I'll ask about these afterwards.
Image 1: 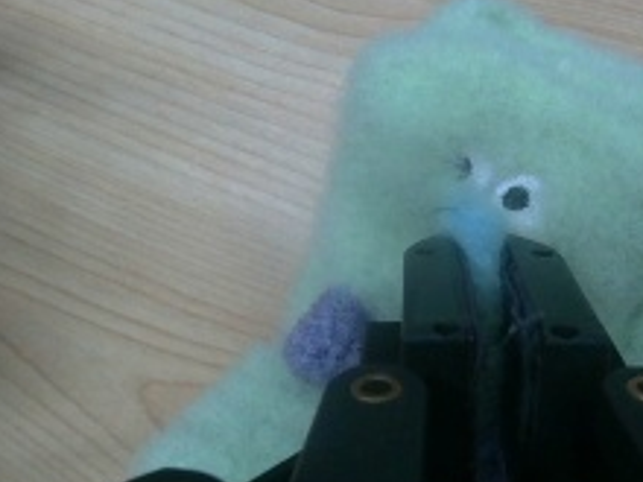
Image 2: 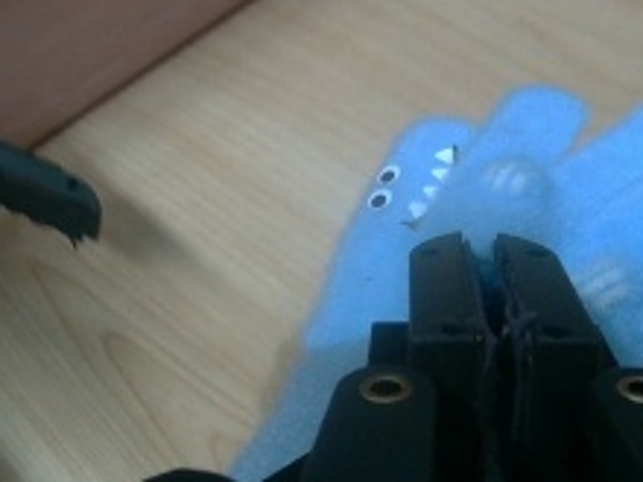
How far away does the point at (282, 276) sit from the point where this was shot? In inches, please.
9.2 inches from the camera.
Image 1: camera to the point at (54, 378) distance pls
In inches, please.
Somewhere near 5.9 inches.
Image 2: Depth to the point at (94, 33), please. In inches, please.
I'd say 11.3 inches.
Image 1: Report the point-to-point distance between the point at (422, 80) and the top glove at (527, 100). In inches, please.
Approximately 0.6 inches.
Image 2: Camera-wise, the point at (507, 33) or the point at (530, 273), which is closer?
Going with the point at (530, 273).
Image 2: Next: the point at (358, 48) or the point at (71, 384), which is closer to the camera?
the point at (71, 384)
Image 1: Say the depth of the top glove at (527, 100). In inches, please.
Depth: 3.5 inches.
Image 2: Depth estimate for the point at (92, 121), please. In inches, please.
The camera is 12.0 inches from the point at (92, 121).
